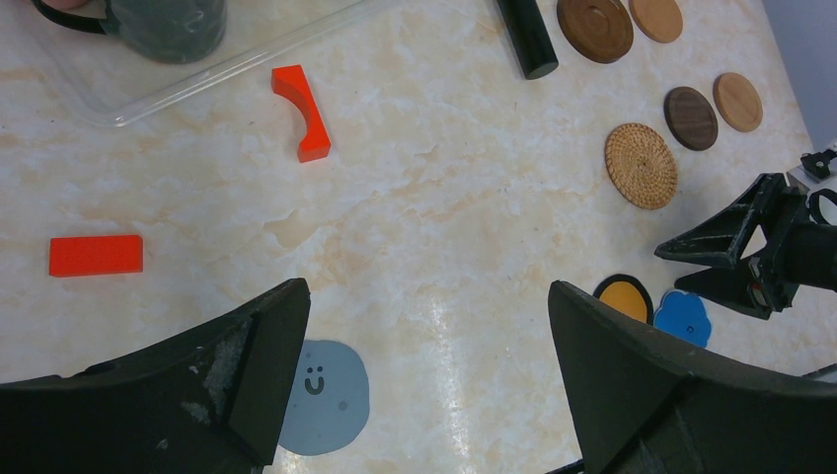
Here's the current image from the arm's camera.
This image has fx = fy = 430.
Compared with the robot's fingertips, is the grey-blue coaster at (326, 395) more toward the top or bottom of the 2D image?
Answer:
The grey-blue coaster at (326, 395) is nearer the bottom of the 2D image than the robot's fingertips.
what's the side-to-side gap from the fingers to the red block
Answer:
22.5 centimetres to the left, more or less.
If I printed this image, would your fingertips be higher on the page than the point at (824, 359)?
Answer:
Yes.
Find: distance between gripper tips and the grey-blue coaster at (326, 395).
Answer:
I estimate 22.0 centimetres.
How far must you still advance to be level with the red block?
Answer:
Approximately 9.4 centimetres.
